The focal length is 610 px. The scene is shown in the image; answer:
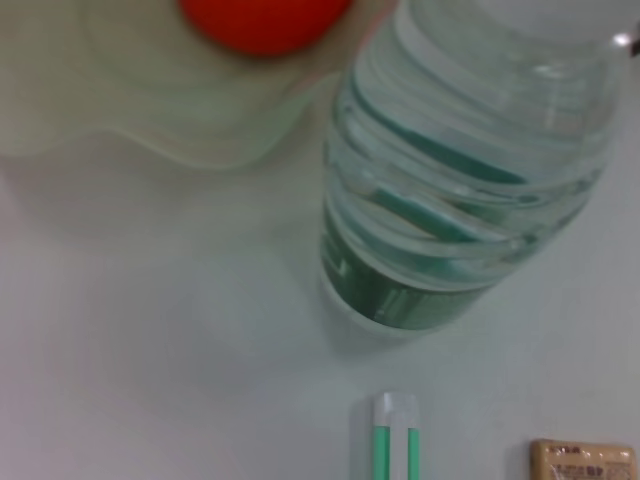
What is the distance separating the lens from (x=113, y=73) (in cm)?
26.1

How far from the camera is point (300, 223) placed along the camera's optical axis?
0.800 ft

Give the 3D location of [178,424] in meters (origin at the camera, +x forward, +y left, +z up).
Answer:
(0.220, 0.048, -0.065)

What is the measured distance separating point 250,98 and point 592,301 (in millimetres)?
159

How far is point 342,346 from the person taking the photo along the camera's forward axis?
0.229 metres

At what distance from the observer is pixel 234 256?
0.785ft

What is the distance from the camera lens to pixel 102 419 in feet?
0.723

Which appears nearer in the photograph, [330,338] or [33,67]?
[330,338]

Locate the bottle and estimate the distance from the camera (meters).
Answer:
[461, 189], 0.116 meters

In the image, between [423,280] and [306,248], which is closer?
[423,280]

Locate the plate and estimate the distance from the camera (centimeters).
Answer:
(151, 109), 25.6 centimeters

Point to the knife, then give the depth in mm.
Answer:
(395, 440), 215 mm

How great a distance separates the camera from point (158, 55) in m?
0.264

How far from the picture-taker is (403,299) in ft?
0.545

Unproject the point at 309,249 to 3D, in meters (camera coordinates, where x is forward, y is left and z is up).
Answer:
(0.240, 0.001, -0.003)

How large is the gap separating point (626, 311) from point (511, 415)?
0.199 feet

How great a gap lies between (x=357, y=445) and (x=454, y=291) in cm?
9.1

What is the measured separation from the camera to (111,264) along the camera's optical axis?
9.38 inches

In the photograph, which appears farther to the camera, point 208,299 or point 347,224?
point 208,299

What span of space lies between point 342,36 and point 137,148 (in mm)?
98
